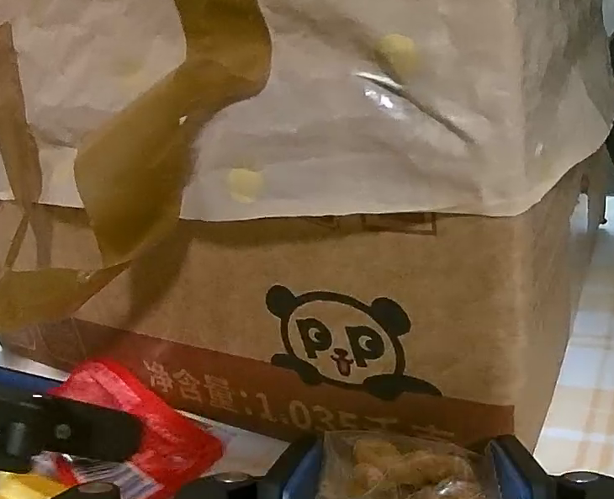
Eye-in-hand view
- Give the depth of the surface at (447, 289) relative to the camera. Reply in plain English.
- 0.149 m or so.
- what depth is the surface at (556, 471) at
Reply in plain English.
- The camera is 0.172 m from the surface at (556, 471).
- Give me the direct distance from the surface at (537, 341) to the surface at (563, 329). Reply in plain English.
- approx 0.059 m
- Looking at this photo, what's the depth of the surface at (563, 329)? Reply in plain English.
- Looks like 0.214 m.
